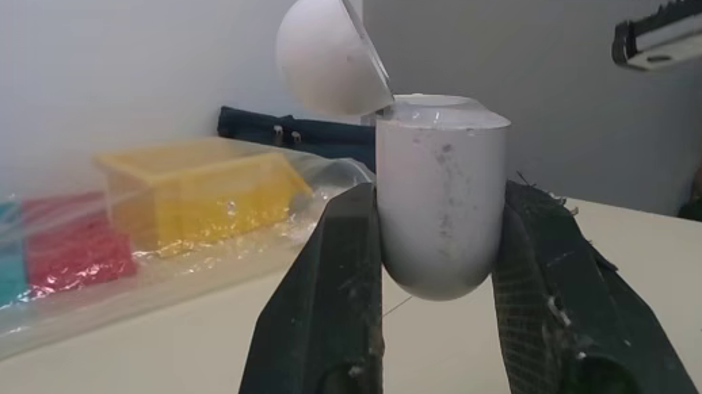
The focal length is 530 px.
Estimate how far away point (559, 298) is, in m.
0.064
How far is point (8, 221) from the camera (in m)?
0.449
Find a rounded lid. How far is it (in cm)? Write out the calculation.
Pixel: (328, 61)
Edge pixels: (298, 2), (355, 116)
Size in pixels = sqrt((355 - 298)**2 + (116 - 2)**2) = 127 px
Actual size ~ 1.9 cm
Distance = focal length * actual size / size in pixels = 530 * 1.9 / 127 = 7.9 cm
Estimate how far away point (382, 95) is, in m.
0.082
